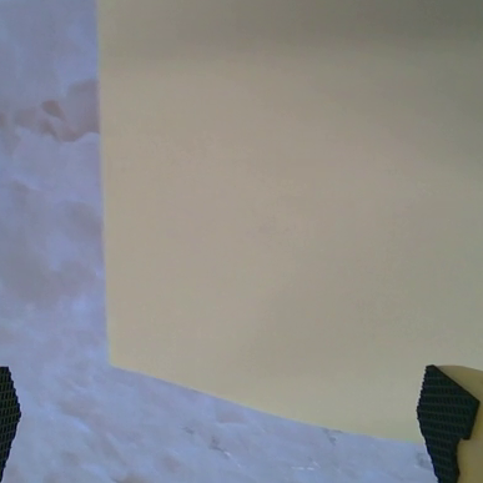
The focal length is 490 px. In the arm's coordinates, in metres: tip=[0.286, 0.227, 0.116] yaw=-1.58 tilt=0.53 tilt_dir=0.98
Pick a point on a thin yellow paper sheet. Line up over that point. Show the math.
Thin yellow paper sheet: at (358, 120)
Spot straight below the gripper: (340, 254)
Error right in the image ≈ 0.005 m
Error up in the image ≈ 0.051 m
Image right, in the arm's axes = (cos(yaw), sin(yaw)) = (cos(-1.58), sin(-1.58)) = (-0.009, -1.000)
Image up, in the arm's axes = (-sin(yaw), cos(yaw)) = (1.000, -0.009)
Move = error right * image right + error up * image up = 0.005 * (-0.009, -1.000) + 0.051 * (1.000, -0.009) = (0.051, -0.005) m
Target = tip + move = (0.286, 0.227) + (0.051, -0.005) = (0.337, 0.222) m
Distance to move = sqrt(0.051^2 + (-0.005)^2) = 0.051 m
Lined up already (within 0.02 m)? 0.051 >= 0.02, so no
